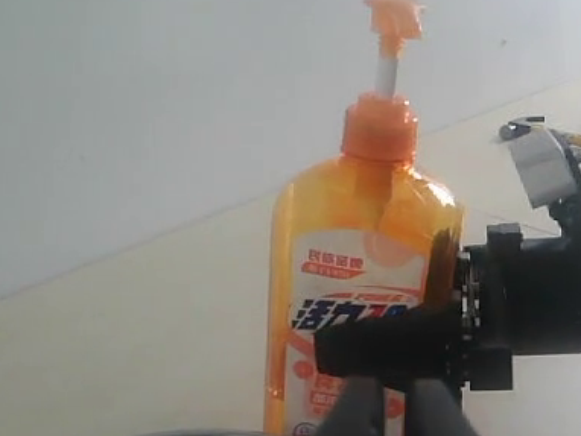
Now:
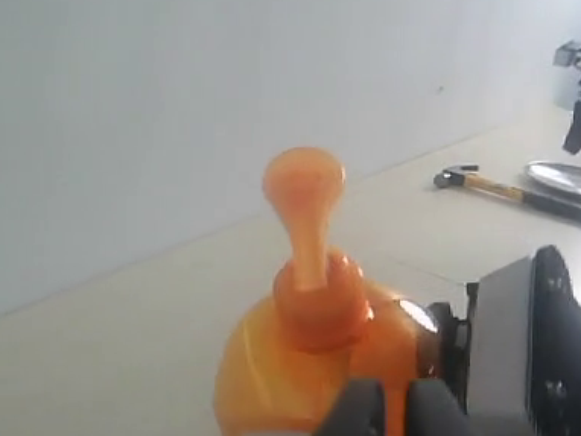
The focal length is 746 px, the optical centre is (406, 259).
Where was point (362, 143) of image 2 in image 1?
[427, 98]
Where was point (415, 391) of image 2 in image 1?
on the gripper
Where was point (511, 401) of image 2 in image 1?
moved
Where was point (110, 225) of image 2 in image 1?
[189, 177]
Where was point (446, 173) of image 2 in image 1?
[511, 125]
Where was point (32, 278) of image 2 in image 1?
[121, 226]
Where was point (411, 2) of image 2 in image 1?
out of view
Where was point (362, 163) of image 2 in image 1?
[428, 118]
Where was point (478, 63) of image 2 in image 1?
[542, 14]
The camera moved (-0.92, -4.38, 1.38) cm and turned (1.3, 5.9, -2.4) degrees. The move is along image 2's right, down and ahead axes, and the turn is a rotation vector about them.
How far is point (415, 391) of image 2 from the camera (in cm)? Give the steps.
In image 1: it moves with the camera, so can't triangulate
Estimated depth ~ 11.2 cm
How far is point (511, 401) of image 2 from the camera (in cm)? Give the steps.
In image 1: it moved, so can't triangulate
Estimated depth ~ 24.7 cm
